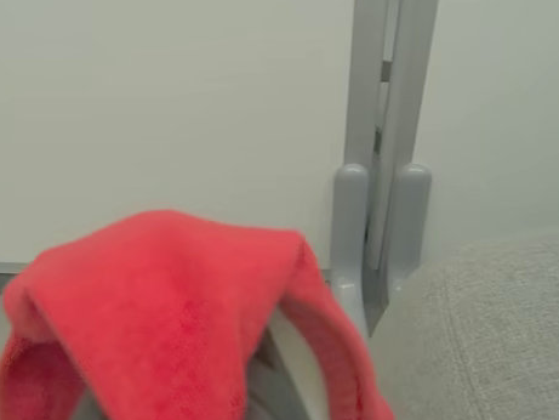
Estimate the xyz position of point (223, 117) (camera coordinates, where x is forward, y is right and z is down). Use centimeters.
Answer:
(69.4, -6.5, -10.7)

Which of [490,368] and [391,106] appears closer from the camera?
[490,368]

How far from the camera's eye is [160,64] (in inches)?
25.92

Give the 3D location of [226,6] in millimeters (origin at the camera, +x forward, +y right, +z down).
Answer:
(628, -56, -212)

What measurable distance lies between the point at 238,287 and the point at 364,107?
623 millimetres

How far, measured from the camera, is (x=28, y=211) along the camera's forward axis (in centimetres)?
76.2

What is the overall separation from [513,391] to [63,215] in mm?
607

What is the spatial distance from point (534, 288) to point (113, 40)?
0.484 meters

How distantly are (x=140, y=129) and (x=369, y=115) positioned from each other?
0.863ft

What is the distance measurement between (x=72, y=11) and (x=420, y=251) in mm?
495

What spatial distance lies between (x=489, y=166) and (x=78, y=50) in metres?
0.482

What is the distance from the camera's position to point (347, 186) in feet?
2.386

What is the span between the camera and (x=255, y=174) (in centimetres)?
73.4

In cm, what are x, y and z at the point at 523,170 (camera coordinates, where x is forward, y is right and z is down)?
(72.7, 26.8, -4.3)

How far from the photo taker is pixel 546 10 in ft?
2.080

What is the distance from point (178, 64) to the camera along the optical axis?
2.162 ft

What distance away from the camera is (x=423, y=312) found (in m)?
0.406

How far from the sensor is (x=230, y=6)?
0.628 meters

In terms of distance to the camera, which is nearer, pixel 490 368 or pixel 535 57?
pixel 490 368

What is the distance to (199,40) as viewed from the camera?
2.121 feet
